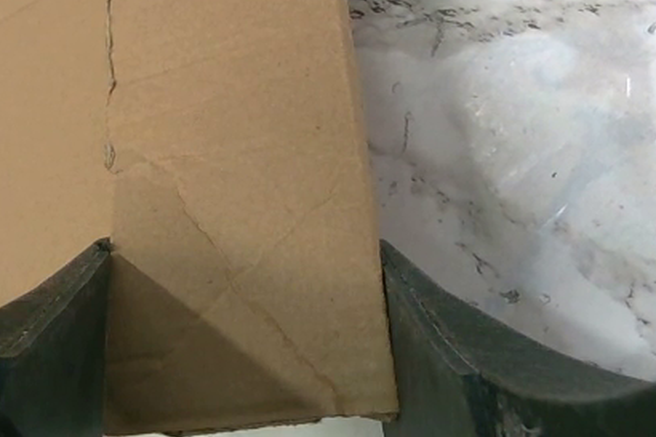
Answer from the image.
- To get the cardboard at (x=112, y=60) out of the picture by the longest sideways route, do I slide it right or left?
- right
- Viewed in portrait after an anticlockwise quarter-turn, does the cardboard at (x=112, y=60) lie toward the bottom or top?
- bottom
